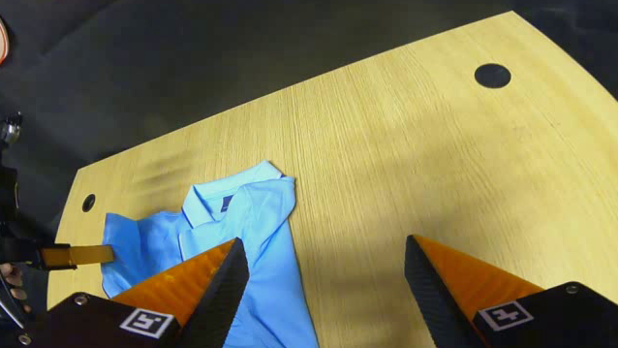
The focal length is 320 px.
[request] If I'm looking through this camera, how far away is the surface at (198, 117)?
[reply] 0.597 meters
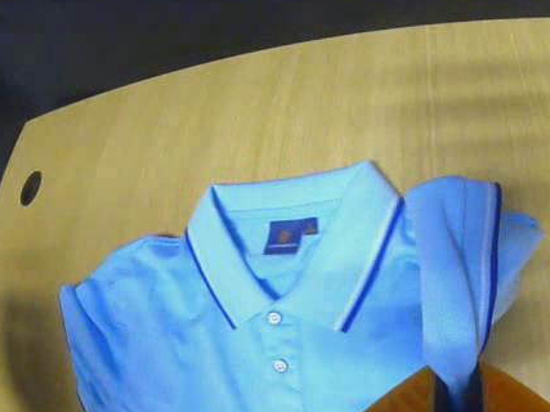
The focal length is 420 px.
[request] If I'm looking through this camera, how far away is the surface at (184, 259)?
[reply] 0.346 meters
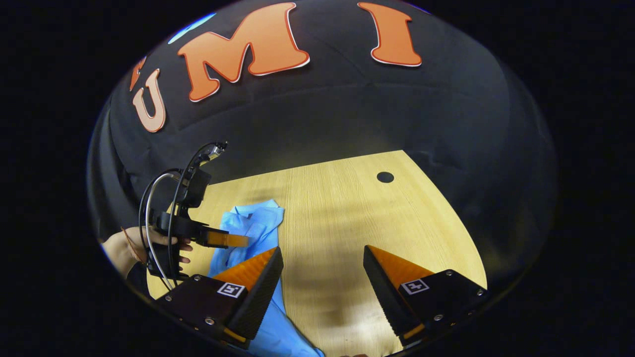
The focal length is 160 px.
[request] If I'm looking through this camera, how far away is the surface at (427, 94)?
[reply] 0.340 meters
